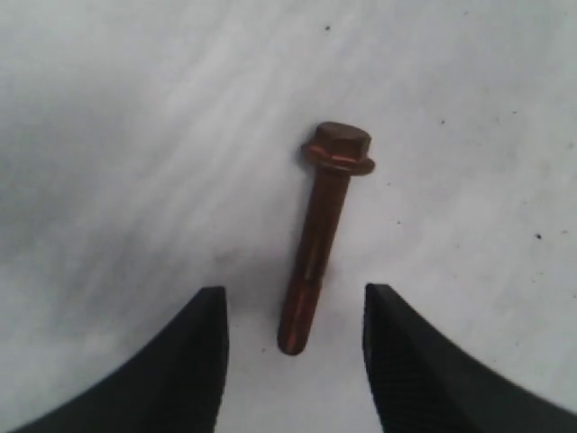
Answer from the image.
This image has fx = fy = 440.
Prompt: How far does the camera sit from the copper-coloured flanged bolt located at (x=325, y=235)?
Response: 133 mm.

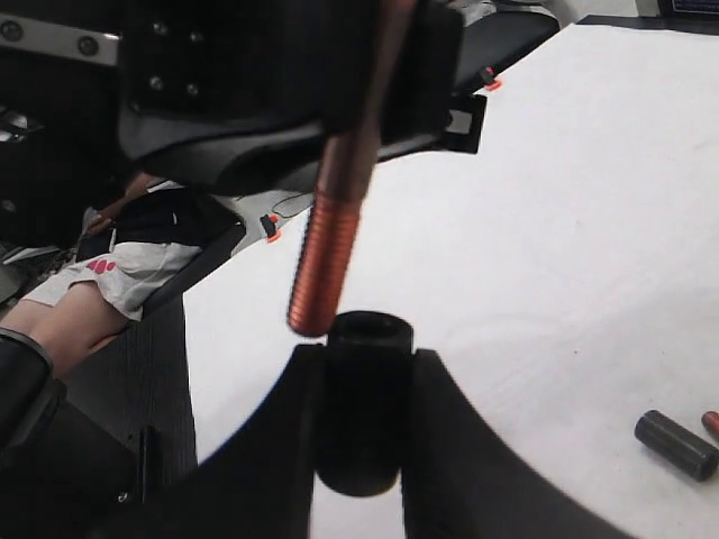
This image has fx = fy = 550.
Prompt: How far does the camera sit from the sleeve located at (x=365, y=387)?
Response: 107 mm.

